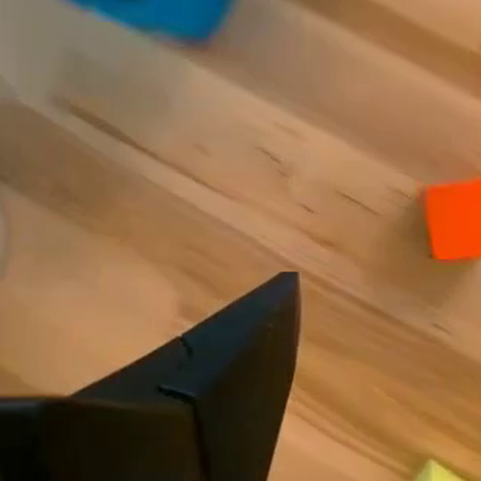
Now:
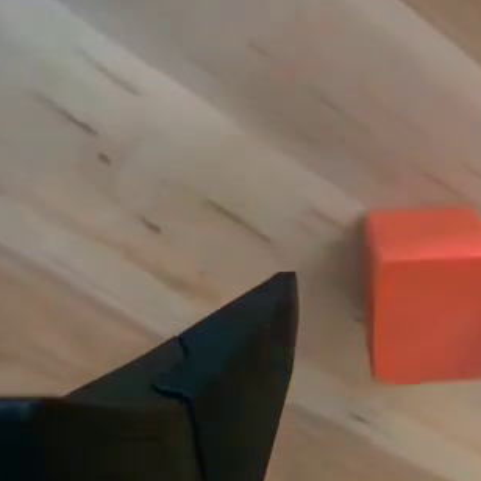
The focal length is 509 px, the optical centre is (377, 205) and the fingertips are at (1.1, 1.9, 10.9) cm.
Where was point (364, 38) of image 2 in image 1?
[409, 91]
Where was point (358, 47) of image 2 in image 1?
[407, 96]
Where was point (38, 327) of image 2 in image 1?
[250, 276]
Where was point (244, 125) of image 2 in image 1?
[356, 147]
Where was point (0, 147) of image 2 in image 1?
[234, 174]
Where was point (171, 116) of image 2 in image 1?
[316, 147]
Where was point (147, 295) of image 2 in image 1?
[308, 252]
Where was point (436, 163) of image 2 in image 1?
[460, 154]
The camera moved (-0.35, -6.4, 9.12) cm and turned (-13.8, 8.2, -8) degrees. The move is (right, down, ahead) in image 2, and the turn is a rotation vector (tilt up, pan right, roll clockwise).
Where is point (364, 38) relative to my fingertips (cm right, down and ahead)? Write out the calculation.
Same point in image 1: (409, 91)
Lens distortion: small
With the camera's turn undone = (409, 91) rotated by (13.8, -8.2, 8) degrees = (362, -47)
Disparity in y = -47 − 38 = -85 px
Pixels from centre = -47 − 205 = -252 px
Depth = (focal length × move down − pixels from centre × move ahead) / disparity = (509 × (-6.4) − (-252) × 9.12) / (-85) = (-3257.6 − (-2298.24)) / (-85) = -959.36 / (-85) = 11.3 cm
Right of the camera = (x − centre x) × depth / focal length = (364 − 377) × 11.3 / 509 = -0.3 cm
Down from the camera = (y − centre y) × depth / focal length = (38 − 205) × 11.3 / 509 = -3.7 cm
From the fingertips = (right, down, depth) − fingertips = (-0.3, -3.7, 11.3) − (1.1, 1.9, 10.9) = (-1.4, -5.6, 0.4) cm
Between the fingers? no
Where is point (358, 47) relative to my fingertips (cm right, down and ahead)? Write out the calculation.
Same point in image 1: (407, 96)
Lens distortion: small
With the camera's turn undone = (407, 96) rotated by (13.8, -8.2, 8) degrees = (359, -41)
Disparity in y = -41 − 47 = -88 px
Pixels from centre = -41 − 205 = -246 px
Depth = (focal length × move down − pixels from centre × move ahead) / disparity = (509 × (-6.4) − (-246) × 9.12) / (-88) = (-3257.6 − (-2243.52)) / (-88) = -1014.08 / (-88) = 11.5 cm
Right of the camera = (x − centre x) × depth / focal length = (358 − 377) × 11.5 / 509 = -0.4 cm
Down from the camera = (y − centre y) × depth / focal length = (47 − 205) × 11.5 / 509 = -3.6 cm
From the fingertips = (right, down, depth) − fingertips = (-0.4, -3.6, 11.5) − (1.1, 1.9, 10.9) = (-1.5, -5.5, 0.6) cm
Between the fingers? no
